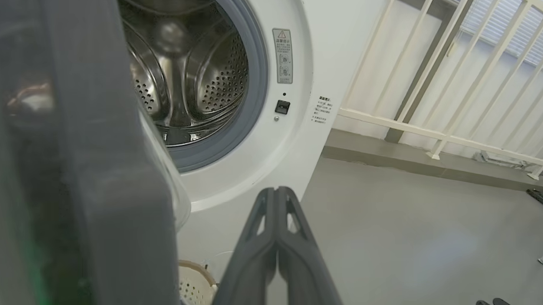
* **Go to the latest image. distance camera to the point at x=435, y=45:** 1.301 m
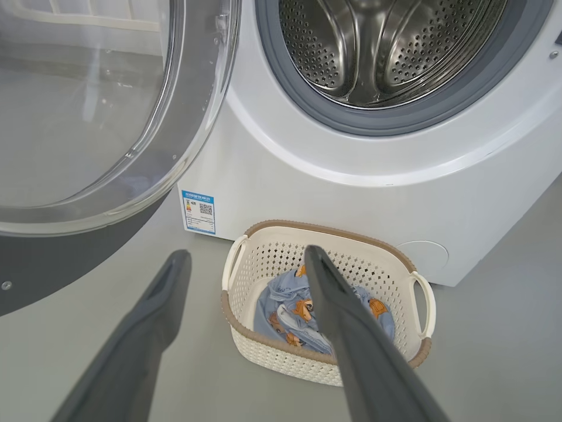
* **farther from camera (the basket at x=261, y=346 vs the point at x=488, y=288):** the point at x=488, y=288
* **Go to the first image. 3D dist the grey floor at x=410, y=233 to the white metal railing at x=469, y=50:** 0.906 m
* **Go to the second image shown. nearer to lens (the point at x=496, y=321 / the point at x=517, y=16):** the point at x=517, y=16
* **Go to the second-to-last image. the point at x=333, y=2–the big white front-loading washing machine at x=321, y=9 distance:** 0.019 m
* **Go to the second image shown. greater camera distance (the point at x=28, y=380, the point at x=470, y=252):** the point at x=470, y=252
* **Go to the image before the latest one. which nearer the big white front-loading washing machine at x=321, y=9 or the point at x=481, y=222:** the big white front-loading washing machine at x=321, y=9
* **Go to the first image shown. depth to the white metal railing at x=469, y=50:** 1.273 m
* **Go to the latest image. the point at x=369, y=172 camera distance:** 0.456 m
